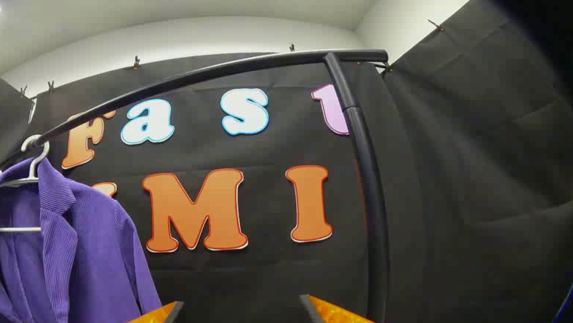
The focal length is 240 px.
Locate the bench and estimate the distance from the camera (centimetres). not in this picture
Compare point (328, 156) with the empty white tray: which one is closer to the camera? not in this picture
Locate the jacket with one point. (56, 276)
